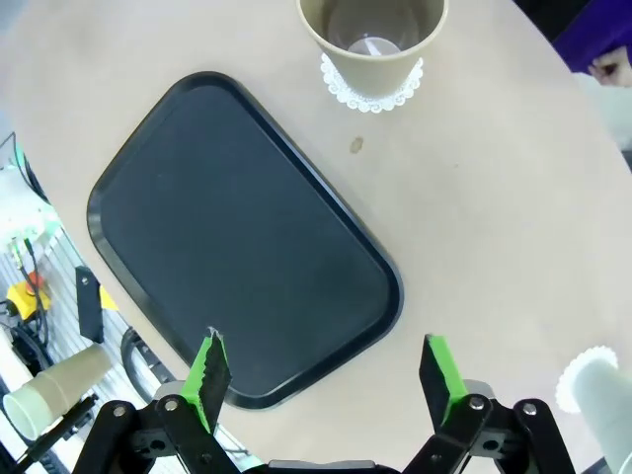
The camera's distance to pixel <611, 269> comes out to 30.9 cm.
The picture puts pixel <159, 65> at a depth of 34.1 cm.
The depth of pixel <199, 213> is 36.3 cm.
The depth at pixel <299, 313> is 36.8 cm.
